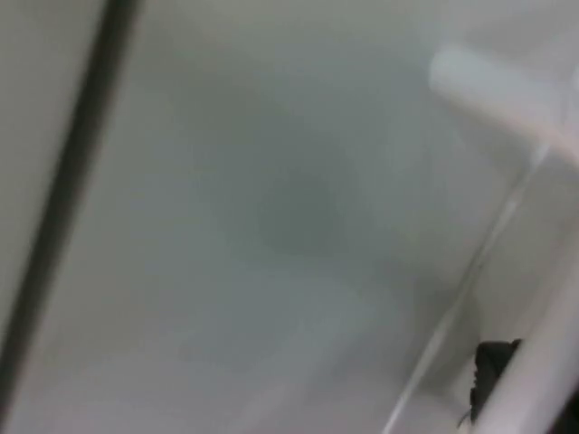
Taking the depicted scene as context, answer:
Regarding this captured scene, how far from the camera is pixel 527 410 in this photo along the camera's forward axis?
8.8cm

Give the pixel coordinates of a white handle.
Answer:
(492, 86)

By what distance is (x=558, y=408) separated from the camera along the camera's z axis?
0.088m
